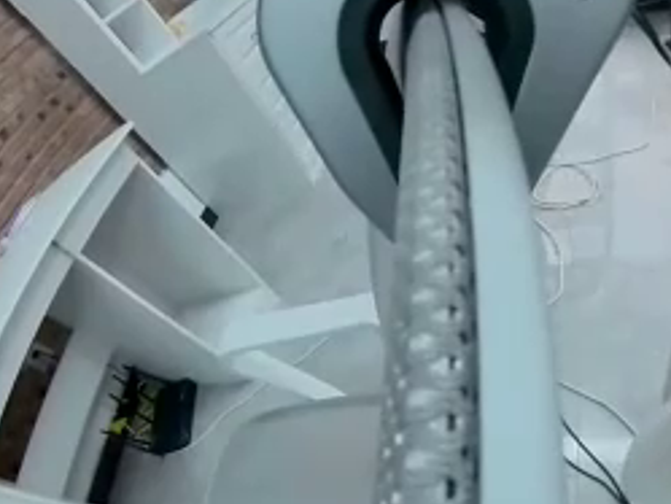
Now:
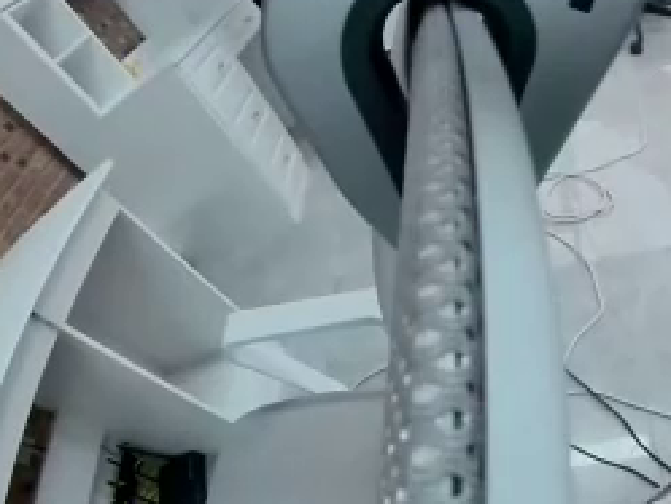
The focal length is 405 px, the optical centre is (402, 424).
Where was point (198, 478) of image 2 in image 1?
[187, 401]
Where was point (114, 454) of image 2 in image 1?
[120, 372]
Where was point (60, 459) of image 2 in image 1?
[70, 370]
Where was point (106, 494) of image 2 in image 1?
[108, 406]
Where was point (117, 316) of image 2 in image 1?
[132, 253]
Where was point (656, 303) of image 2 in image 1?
[614, 293]
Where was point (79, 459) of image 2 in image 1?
[86, 372]
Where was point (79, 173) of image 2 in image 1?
[117, 123]
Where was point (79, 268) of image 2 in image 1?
[97, 210]
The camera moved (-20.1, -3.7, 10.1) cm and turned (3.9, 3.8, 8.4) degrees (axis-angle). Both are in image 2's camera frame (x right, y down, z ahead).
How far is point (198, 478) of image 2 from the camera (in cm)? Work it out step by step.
Same point in image 1: (187, 401)
Lens distortion: too large to triangulate
Depth by eye ≈ 118.2 cm
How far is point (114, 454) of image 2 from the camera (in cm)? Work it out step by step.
Same point in image 1: (120, 372)
Lens distortion: too large to triangulate
Depth by eye ≈ 120.0 cm
